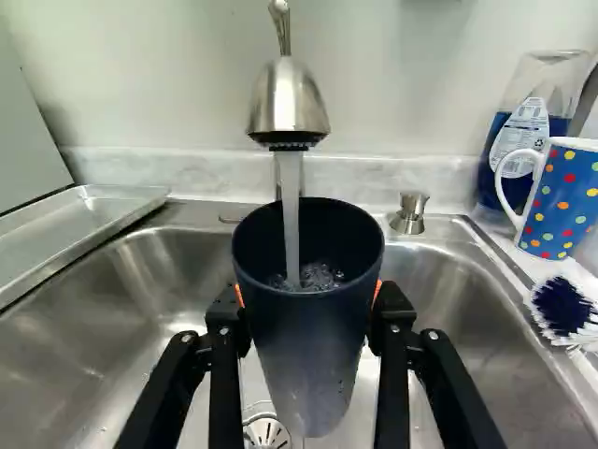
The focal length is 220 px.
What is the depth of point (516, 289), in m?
0.249
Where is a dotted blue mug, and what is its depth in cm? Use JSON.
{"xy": [562, 206], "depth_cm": 25.5}
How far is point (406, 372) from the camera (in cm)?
10.1
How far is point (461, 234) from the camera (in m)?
0.348
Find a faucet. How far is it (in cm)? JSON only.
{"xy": [287, 111], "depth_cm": 12.1}
